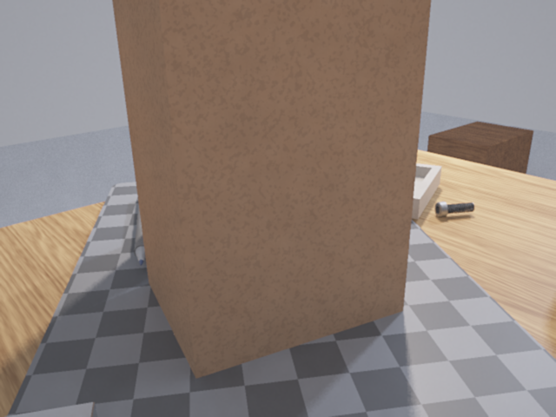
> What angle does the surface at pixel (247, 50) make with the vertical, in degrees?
~0°
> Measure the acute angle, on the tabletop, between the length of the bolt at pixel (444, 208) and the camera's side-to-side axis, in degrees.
~10°
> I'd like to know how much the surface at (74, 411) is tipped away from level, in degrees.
~0°
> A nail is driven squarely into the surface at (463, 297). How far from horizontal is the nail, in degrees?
~90°
